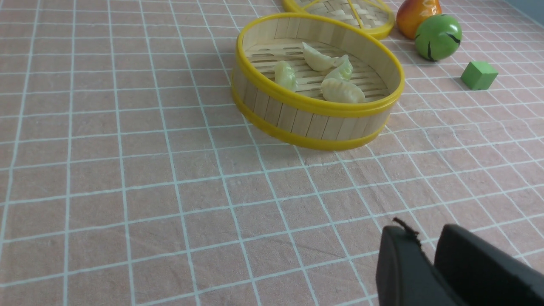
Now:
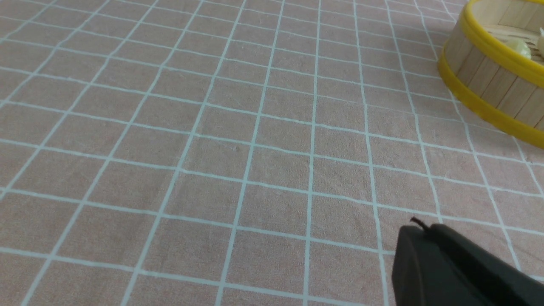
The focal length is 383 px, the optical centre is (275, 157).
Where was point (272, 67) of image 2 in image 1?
[72, 137]
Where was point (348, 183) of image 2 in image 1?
[163, 239]
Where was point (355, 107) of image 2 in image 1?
[161, 158]
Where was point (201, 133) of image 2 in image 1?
[11, 238]
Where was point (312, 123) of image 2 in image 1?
[122, 188]
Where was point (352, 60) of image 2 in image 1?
[152, 106]
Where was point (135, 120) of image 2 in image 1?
out of view
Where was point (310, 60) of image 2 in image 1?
[110, 118]
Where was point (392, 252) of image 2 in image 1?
[205, 290]
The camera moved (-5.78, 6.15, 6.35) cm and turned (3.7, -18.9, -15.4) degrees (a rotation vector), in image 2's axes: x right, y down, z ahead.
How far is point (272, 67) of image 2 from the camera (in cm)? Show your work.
Match in image 1: (72, 137)
Lens distortion: small
With the camera's turn undone = (72, 137) rotated by (-3.7, 18.9, 15.4) degrees = (221, 131)
Parallax in y = 131 - 67 = 64 px
Pixels from centre = 131 - 157 = -26 px
Depth = (focal length * move down - pixels from centre * move ahead) / parallax = (383 * 6.15 - (-26) * 6.35) / 64 = (2355.45 - (-165.1)) / 64 = 2520.55 / 64 = 39.4 cm
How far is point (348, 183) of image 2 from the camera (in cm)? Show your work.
Match in image 1: (163, 239)
Lens distortion: small
With the camera's turn undone = (163, 239) rotated by (-3.7, 18.9, 15.4) degrees = (270, 245)
Parallax in x = 270 - 348 = -78 px
Pixels from centre = 270 - 275 = -5 px
Depth = (focal length * move right - pixels from centre * move ahead) / parallax = (383 * (-5.78) - (-5) * 6.35) / (-78) = (-2213.74 - (-31.75)) / (-78) = -2181.99 / (-78) = 28.0 cm
